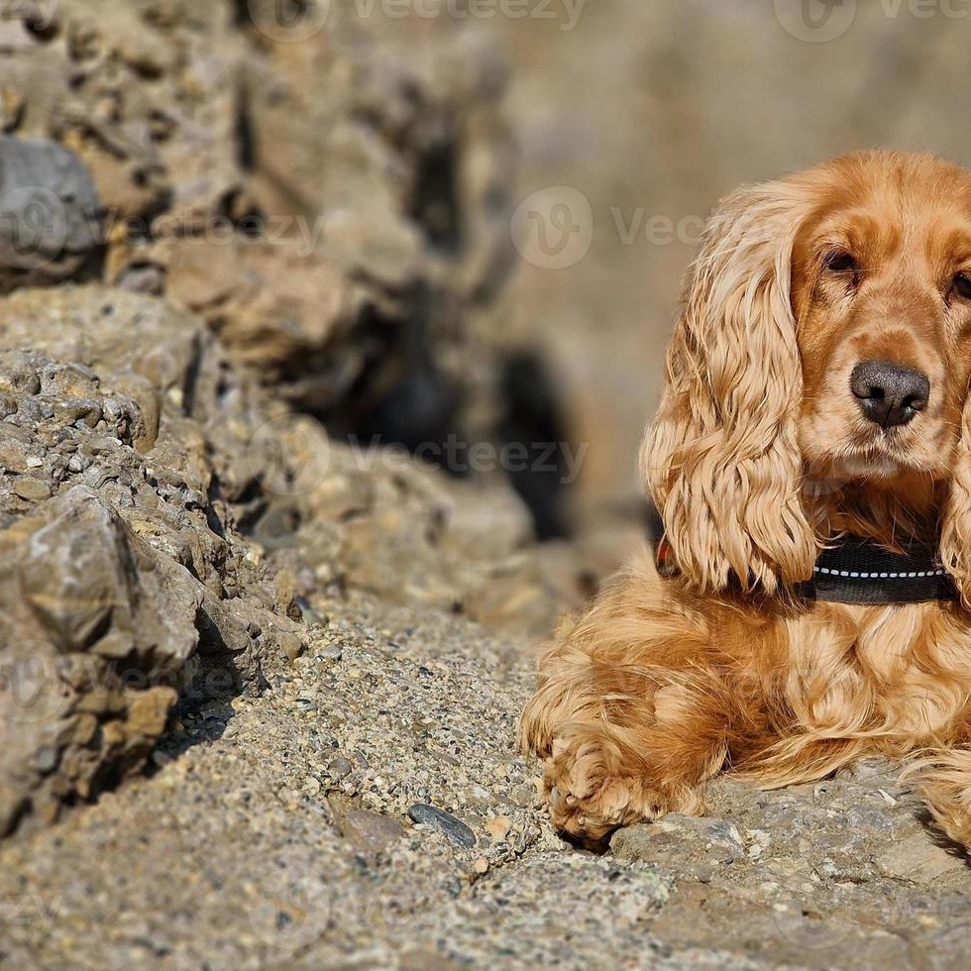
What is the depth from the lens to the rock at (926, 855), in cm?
319.7
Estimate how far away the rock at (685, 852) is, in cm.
319.9
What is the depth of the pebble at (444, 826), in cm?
313.7
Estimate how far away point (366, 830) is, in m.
3.02
